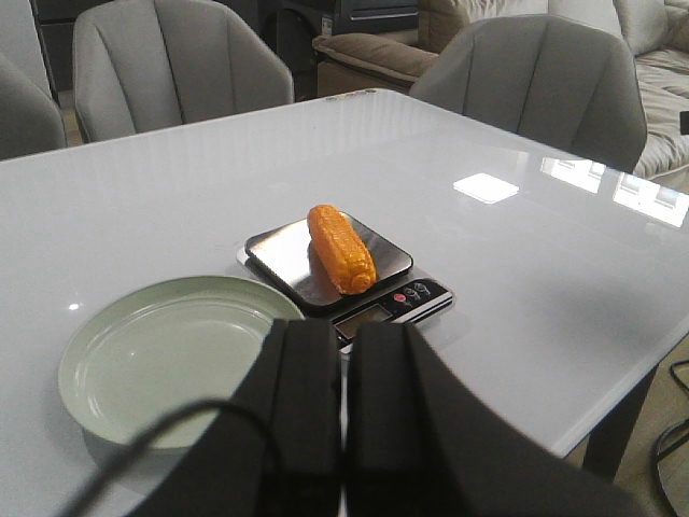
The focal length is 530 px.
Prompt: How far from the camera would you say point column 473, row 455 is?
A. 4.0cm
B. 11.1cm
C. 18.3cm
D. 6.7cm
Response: D

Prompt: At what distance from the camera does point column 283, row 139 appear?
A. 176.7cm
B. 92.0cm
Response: B

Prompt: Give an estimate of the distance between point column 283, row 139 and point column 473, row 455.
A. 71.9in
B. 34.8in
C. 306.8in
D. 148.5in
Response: B

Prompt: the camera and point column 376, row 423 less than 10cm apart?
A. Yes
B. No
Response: A

